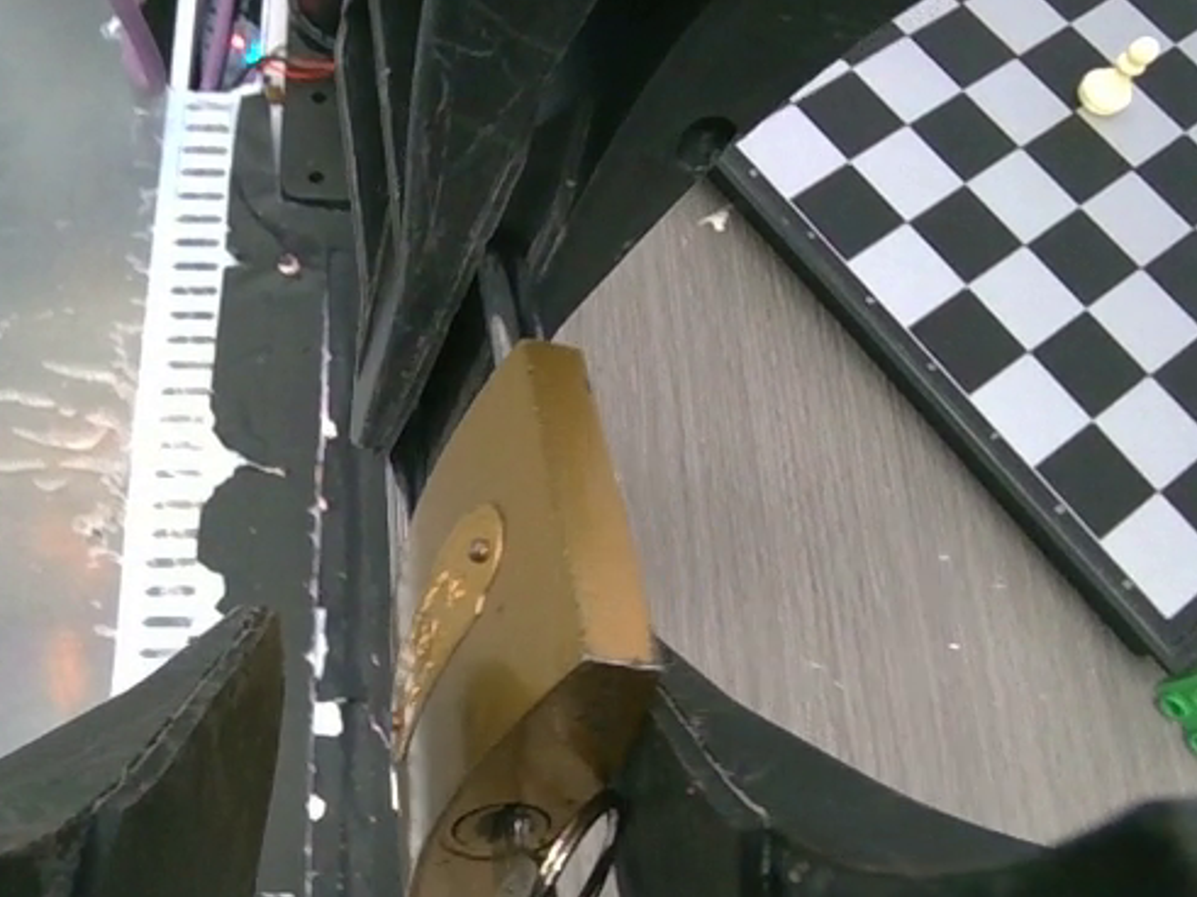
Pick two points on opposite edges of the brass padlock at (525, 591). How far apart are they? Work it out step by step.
Actual size ~ 6.3 cm
Endpoints: (525, 342), (525, 851)
Apparent size = 851 - 342 = 509 px
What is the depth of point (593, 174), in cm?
15.0
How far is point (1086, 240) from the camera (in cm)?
43.4
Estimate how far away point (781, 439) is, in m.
0.413
